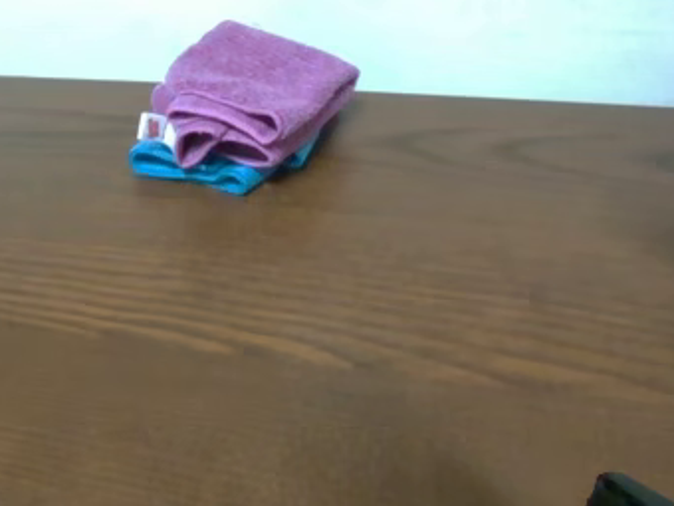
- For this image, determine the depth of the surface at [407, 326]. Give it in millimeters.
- ~354 millimeters
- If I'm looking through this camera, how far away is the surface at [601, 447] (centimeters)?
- ~29.3 centimeters
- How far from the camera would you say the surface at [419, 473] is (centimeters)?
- ~27.9 centimeters
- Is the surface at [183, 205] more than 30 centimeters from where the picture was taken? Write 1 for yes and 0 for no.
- 1
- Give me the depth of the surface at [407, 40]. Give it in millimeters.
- ~611 millimeters
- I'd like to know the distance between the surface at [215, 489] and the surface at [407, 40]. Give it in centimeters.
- ~46.8 centimeters
